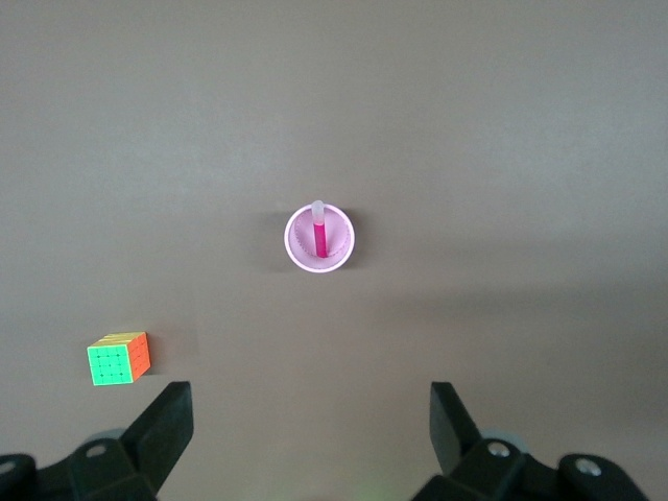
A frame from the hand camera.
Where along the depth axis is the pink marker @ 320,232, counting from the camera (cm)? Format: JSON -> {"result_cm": 54.4}
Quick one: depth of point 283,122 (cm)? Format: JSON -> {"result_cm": 59.1}
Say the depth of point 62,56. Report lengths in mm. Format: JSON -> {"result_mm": 577}
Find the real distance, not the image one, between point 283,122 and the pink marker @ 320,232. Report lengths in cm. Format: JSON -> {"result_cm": 17.9}
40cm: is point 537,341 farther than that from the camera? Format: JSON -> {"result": true}
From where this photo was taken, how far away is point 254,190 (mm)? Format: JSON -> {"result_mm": 606}
